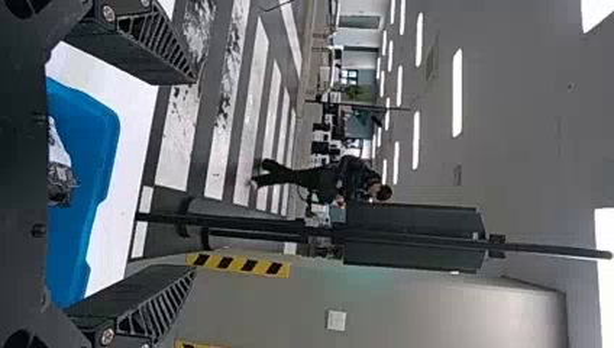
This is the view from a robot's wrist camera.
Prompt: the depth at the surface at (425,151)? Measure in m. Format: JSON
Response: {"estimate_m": 6.15}

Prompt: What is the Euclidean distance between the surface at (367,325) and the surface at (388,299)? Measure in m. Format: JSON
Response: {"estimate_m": 0.24}

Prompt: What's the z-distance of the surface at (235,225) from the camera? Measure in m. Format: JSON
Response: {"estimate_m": 1.64}

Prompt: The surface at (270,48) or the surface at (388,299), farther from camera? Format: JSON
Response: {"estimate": "surface at (270,48)"}

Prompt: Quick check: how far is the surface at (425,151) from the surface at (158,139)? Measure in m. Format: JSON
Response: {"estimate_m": 5.27}

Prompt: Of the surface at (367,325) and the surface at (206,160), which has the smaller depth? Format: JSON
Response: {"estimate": "surface at (367,325)"}

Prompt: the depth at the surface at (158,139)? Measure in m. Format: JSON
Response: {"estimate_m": 1.93}

